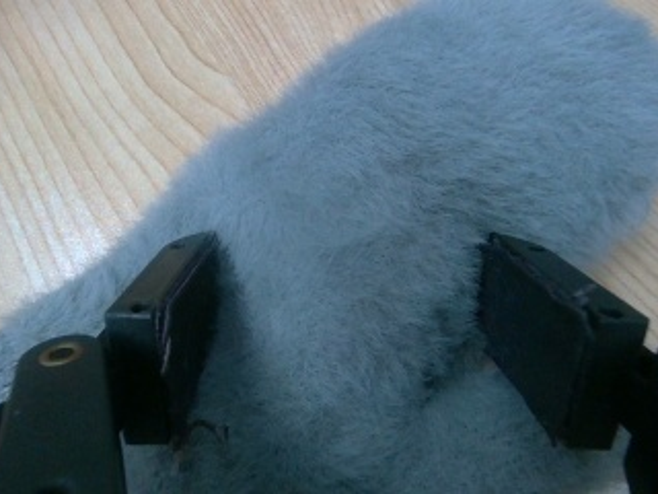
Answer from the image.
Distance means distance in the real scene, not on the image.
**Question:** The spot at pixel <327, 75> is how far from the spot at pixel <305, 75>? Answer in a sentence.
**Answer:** The distance separating the spot at pixel <305, 75> and the spot at pixel <327, 75> is roughly 2.6 cm.

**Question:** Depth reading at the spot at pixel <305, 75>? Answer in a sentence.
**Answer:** The z-distance from the camera to the spot at pixel <305, 75> is 14.0 cm.

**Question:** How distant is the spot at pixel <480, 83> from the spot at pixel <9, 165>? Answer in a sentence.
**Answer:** distance from the spot at pixel <9, 165> to the spot at pixel <480, 83> is roughly 14.0 cm

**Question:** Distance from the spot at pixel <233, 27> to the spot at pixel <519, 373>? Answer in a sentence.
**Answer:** The Euclidean distance from the spot at pixel <519, 373> to the spot at pixel <233, 27> measures 13.9 cm.

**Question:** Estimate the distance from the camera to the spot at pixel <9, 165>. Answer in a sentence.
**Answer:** The camera sees the spot at pixel <9, 165> at a depth of 13.5 cm.

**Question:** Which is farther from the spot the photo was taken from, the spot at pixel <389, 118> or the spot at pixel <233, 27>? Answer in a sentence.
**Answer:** Between the spot at pixel <389, 118> and the spot at pixel <233, 27>, the object deeper in the scene is the spot at pixel <233, 27>.

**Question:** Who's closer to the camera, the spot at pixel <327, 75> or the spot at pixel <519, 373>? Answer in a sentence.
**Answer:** Of the spot at pixel <327, 75> and the spot at pixel <519, 373>, nearest the camera position is the spot at pixel <519, 373>.

